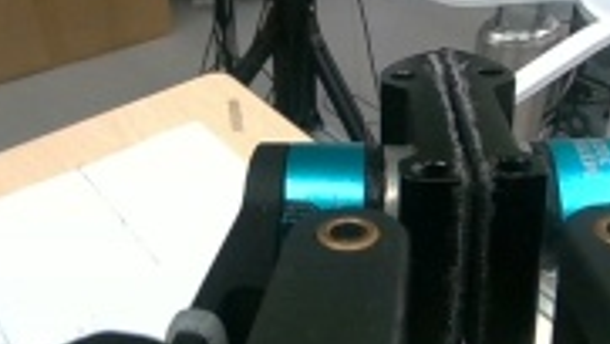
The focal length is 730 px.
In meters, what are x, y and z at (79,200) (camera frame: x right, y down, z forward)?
(-0.213, 0.025, 0.722)

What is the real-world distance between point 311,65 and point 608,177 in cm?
164.4

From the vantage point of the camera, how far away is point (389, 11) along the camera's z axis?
2.463 meters

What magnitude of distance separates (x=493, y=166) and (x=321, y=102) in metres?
1.769

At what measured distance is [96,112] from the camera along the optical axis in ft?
6.446

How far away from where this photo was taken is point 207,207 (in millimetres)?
709

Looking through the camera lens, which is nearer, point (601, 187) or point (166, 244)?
point (601, 187)

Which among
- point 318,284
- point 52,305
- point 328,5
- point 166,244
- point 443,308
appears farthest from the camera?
point 328,5

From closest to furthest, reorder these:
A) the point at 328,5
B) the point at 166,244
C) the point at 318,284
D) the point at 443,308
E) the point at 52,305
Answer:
the point at 318,284 < the point at 443,308 < the point at 52,305 < the point at 166,244 < the point at 328,5

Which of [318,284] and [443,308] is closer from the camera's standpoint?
[318,284]

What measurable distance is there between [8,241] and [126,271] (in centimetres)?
12.0

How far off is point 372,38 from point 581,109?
2.485ft

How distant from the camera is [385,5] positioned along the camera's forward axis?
2493mm

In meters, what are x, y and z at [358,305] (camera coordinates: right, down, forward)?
(0.005, 0.011, 0.062)

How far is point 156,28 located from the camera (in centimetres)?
227.7

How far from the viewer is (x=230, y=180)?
73.7cm

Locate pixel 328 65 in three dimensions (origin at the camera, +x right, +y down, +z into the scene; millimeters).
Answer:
(57, -249, 1696)

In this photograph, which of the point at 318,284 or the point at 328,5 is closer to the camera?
the point at 318,284

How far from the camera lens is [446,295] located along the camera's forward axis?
85 millimetres

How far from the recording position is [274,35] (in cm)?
166.5

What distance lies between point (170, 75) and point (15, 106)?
16.12 inches

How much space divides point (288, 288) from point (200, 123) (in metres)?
0.765

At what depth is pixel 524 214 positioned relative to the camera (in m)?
0.083
